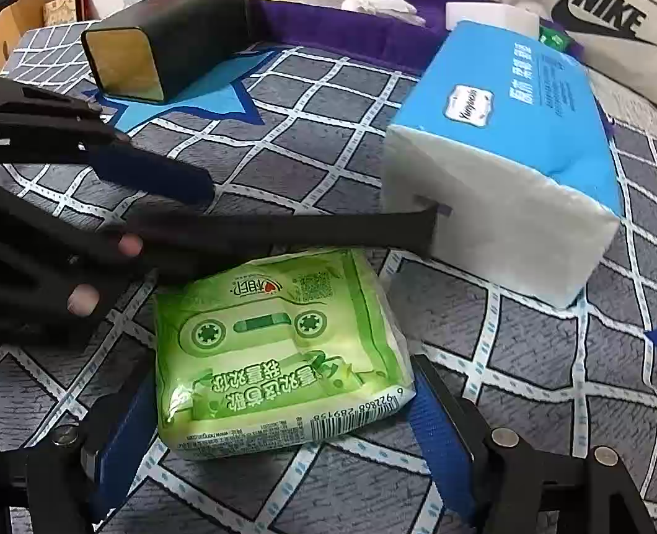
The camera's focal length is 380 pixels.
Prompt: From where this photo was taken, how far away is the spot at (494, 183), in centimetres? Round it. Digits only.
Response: 11

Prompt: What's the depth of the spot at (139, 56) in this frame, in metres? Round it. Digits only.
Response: 0.20

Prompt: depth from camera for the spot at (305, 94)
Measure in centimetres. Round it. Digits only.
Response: 23

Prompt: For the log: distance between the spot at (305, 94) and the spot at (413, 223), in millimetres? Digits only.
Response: 145

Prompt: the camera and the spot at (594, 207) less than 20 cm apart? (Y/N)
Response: Y.

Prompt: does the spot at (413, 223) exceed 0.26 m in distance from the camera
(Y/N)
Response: N.

